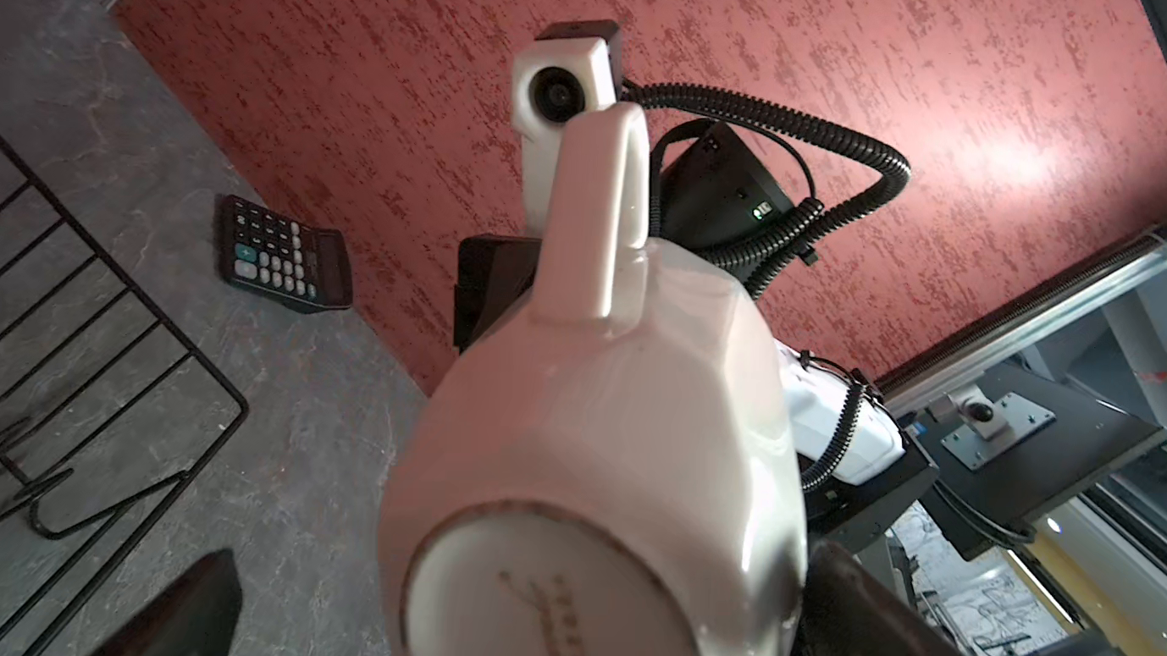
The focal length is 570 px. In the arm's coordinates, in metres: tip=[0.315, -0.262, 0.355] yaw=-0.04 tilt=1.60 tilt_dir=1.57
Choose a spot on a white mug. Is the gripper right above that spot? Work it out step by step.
White mug: pixel (591, 508)
Spot straight below the gripper: (515, 583)
Offset right in the image ≈ -0.012 m (measured parallel to the ground, though from here the point appears right of the landing spot)
Offset up in the image ≈ -0.007 m (measured parallel to the ground, though from here the point appears above the landing spot)
Image right, in the arm's axes = (cos(yaw), sin(yaw)) = (cos(-0.04), sin(-0.04)) = (0.999, -0.040)
Image up, in the arm's axes = (-sin(yaw), cos(yaw)) = (0.040, 0.999)
Move = offset right × image right + offset up × image up = -0.012 × (0.999, -0.040) + (-0.007) × (0.040, 0.999) = (-0.012, -0.007) m
Goal = tip + move = (0.315, -0.262) + (-0.012, -0.007) = (0.303, -0.269) m
Distance to move = √((-0.012)² + (-0.007)²) = 0.014 m
Lined up (within 0.02 m)? 0.014 < 0.02, so yes
